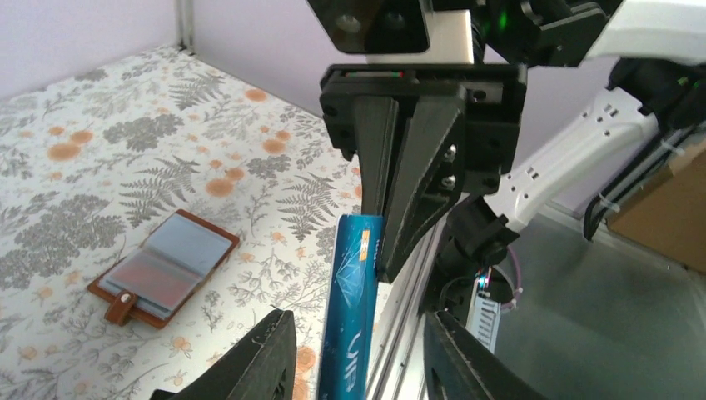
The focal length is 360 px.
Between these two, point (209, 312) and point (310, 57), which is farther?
point (310, 57)

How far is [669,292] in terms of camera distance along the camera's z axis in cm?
68.7

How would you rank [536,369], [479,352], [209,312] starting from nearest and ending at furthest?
[479,352]
[209,312]
[536,369]

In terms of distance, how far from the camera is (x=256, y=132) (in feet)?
2.29

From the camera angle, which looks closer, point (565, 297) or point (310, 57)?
point (565, 297)

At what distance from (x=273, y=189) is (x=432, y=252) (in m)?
0.29

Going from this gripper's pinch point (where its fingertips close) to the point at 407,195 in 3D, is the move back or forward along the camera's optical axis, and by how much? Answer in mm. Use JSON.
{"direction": "forward", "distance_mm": 54}

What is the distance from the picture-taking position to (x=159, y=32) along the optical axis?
82.0cm

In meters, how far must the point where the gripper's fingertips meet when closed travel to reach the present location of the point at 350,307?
0.03

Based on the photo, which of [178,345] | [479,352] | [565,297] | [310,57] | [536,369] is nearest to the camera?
[479,352]

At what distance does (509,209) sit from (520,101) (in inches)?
12.69

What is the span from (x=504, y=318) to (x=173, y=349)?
45.9 centimetres

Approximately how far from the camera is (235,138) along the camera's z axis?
67.3 centimetres

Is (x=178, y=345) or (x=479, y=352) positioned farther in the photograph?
(x=178, y=345)

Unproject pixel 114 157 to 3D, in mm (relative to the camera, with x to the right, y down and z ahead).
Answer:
(-383, -67, 569)

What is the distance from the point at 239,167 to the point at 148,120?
19.3 cm

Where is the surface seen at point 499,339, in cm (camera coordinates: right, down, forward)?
(21.1, 20.5, 52.2)

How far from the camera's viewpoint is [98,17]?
26.54 inches

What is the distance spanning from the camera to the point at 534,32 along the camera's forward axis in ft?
0.72

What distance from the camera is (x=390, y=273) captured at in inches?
5.84

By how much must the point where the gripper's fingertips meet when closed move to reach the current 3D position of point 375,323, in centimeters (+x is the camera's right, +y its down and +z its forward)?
(2.7, 13.5, 39.4)

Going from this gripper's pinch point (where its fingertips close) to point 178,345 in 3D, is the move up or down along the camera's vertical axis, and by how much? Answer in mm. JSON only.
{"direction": "down", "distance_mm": 132}

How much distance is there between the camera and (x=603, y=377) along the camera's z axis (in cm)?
52.1

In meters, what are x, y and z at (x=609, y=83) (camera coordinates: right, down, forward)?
(0.290, -0.131, 0.406)

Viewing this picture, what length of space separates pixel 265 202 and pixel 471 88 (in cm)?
46.6

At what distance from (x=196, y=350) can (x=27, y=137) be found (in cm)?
44.4

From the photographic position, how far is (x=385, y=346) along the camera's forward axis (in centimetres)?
47.2
